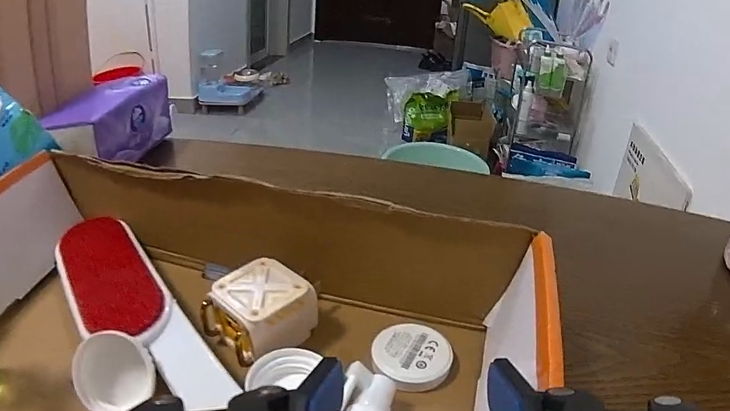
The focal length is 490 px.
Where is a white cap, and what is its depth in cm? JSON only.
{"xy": [284, 369], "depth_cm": 21.2}
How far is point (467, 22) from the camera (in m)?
2.618
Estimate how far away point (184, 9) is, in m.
2.172
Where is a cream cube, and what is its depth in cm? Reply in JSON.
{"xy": [265, 306], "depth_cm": 22.2}
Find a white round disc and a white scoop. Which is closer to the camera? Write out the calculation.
White round disc: at (412, 356), depth ≈ 23.8 cm
White scoop: at (110, 381), depth ≈ 18.6 cm
Depths: 18.6 < 23.8
Answer: white scoop
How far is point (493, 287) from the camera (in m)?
0.251
